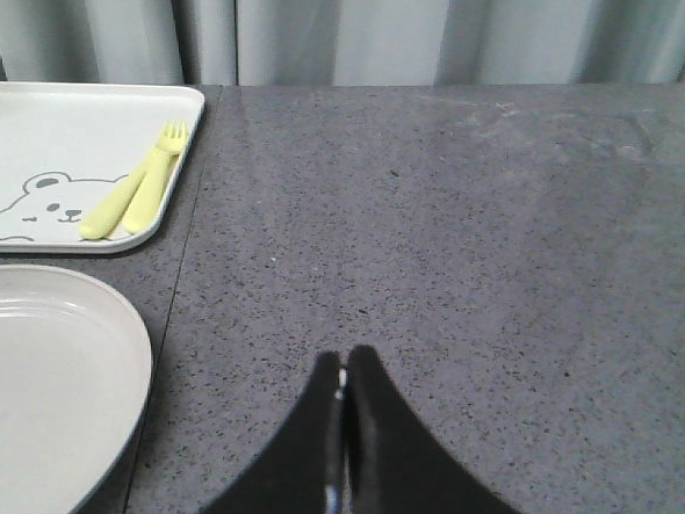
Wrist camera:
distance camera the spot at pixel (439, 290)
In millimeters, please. 397
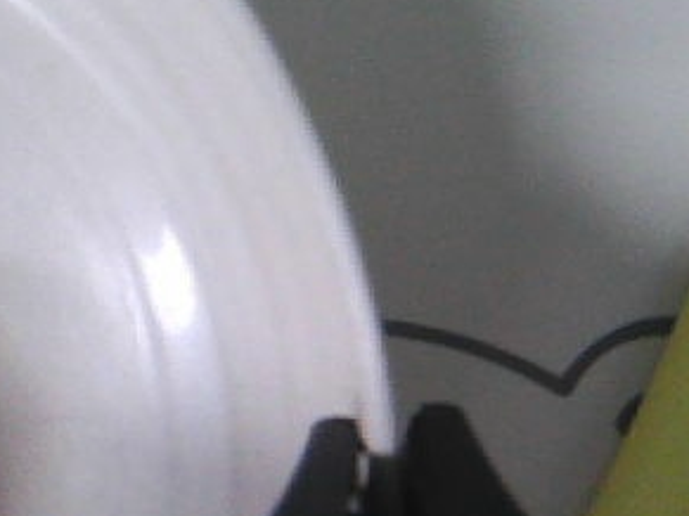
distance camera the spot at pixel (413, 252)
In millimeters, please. 182
